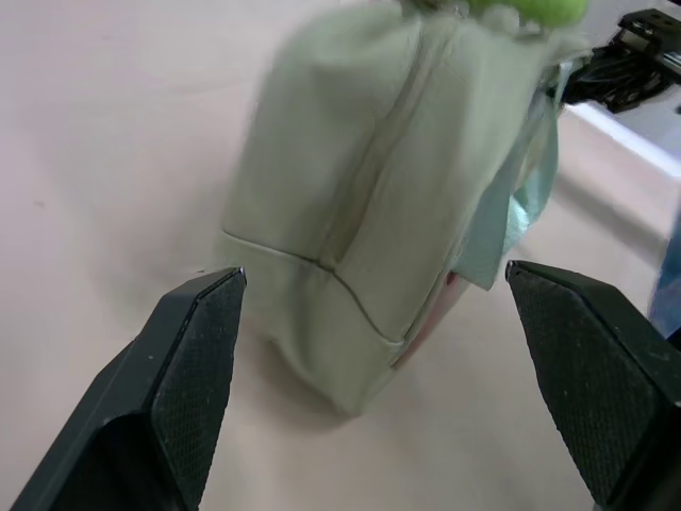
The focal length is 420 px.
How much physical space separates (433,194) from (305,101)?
0.171 feet

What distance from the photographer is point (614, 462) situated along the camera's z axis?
65 mm

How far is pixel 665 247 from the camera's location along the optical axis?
0.440 metres

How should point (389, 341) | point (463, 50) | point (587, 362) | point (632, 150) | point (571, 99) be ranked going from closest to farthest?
point (587, 362) → point (463, 50) → point (389, 341) → point (571, 99) → point (632, 150)

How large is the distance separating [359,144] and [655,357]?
0.103m

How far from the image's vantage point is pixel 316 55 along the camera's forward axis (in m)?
0.134

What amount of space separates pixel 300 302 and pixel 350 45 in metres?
0.098

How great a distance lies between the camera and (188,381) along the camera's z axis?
0.222ft

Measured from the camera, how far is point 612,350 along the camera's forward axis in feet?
0.214

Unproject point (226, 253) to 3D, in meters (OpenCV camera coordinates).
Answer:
(-0.045, -0.001, 0.161)

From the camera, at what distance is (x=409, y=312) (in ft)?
0.492

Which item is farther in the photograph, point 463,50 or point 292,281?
point 292,281

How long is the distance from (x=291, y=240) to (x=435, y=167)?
0.060m

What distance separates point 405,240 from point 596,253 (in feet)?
1.056

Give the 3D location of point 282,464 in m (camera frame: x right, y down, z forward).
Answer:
(-0.025, 0.088, 0.176)

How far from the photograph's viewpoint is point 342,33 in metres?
0.136

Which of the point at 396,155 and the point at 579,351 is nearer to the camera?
the point at 579,351

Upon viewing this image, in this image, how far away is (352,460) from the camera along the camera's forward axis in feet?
0.614

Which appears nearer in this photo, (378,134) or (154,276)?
(378,134)

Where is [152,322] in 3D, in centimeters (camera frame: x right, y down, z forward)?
(-3.3, 1.1, 7.2)

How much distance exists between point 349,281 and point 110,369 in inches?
4.15

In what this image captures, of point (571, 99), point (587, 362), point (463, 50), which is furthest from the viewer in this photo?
point (571, 99)

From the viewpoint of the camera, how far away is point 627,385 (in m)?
0.062
